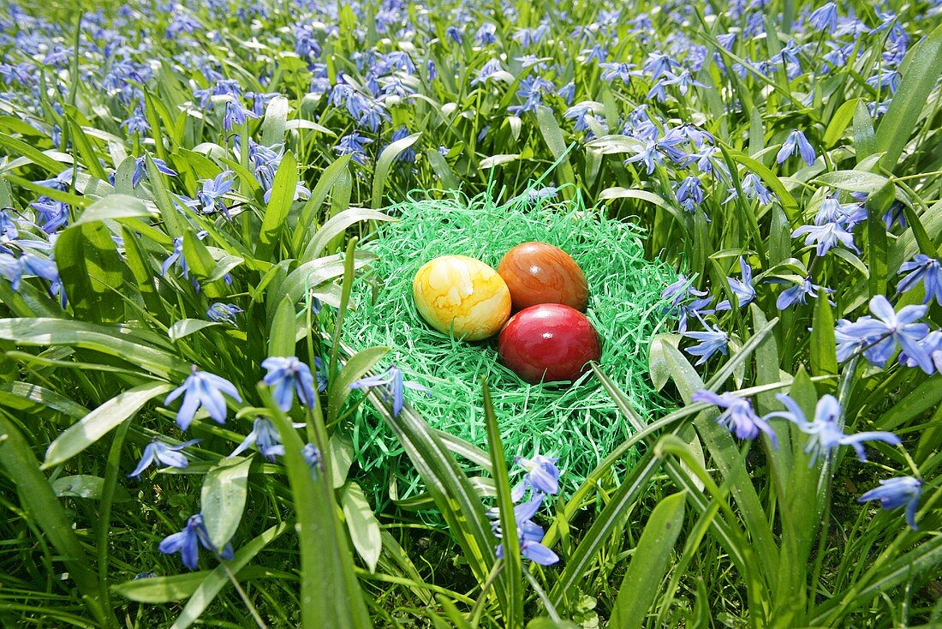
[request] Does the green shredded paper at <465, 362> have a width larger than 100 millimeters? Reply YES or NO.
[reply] YES.
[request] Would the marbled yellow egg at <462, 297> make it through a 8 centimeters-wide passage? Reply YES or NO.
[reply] YES.
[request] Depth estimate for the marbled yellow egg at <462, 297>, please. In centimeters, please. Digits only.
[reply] 46.7
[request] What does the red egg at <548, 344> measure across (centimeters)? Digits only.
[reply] 4.0
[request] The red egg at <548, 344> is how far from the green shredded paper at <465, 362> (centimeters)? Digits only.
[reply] 5.2
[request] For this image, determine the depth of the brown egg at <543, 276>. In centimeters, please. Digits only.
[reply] 48.7
